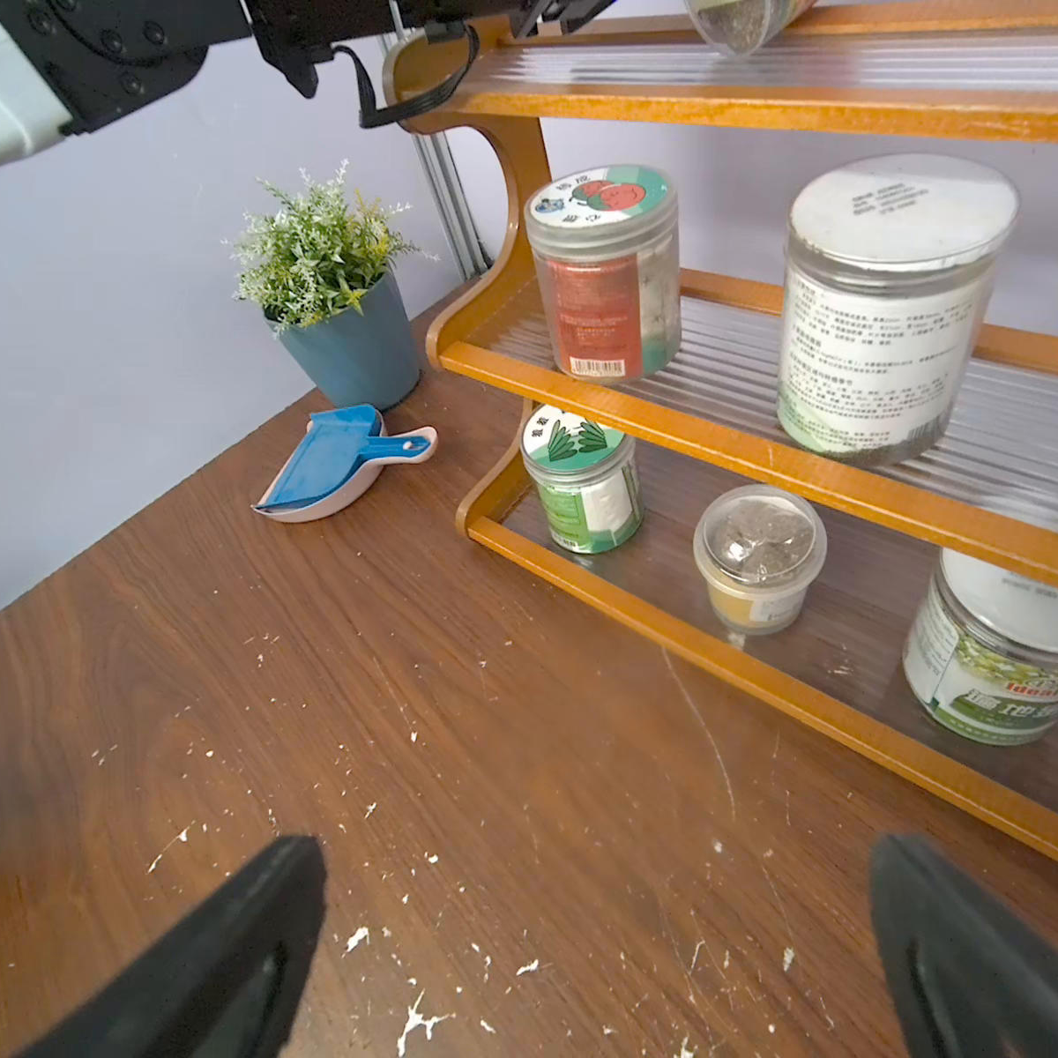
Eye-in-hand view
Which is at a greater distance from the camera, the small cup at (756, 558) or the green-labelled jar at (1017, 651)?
the small cup
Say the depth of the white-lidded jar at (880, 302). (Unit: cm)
approximately 23.1 cm
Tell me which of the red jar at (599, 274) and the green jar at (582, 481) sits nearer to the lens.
the red jar
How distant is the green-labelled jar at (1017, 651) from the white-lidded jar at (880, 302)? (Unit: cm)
approximately 16.3 cm
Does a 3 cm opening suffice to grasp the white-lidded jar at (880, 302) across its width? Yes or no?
no
